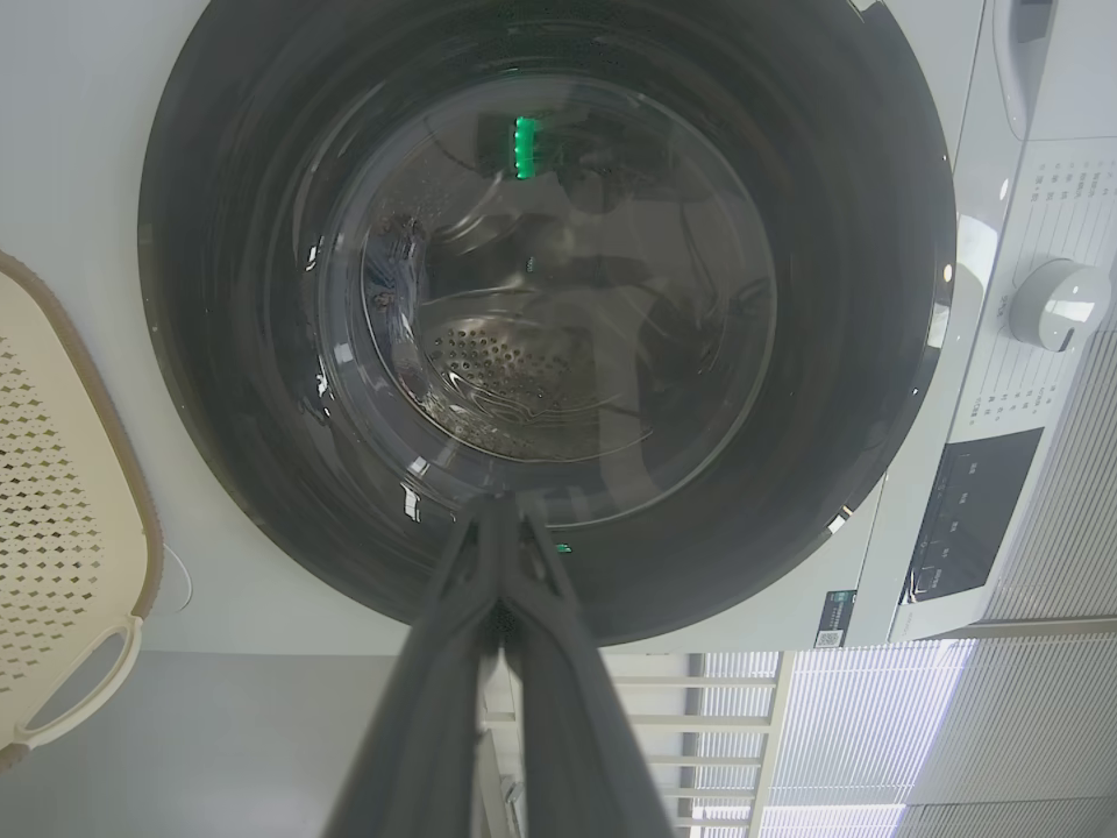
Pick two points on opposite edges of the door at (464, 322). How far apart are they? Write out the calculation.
Real span ~ 47.6 cm
Edges: (148, 322), (934, 322)
Apparent span = 934 - 148 = 786 px
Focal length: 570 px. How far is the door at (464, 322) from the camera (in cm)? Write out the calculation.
Distance = focal length * real span / apparent span = 570 * 47.6 / 786 = 34.5 cm
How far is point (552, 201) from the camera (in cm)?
35.6
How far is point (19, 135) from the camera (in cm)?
34.1
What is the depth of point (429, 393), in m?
0.426
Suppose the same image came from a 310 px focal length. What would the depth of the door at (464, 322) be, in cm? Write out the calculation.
Distance = focal length * real span / apparent span = 310 * 47.6 / 786 = 18.8 cm
